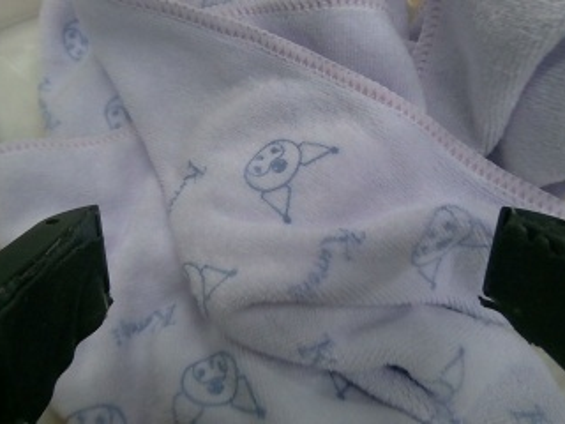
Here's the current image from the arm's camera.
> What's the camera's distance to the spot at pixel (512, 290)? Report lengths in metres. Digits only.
0.083
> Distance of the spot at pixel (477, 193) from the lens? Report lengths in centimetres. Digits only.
11.8
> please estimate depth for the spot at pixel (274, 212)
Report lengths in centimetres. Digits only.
11.6
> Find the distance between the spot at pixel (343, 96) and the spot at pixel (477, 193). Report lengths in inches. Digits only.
2.0
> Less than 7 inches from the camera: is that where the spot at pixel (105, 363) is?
yep
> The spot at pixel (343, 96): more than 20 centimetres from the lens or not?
nope
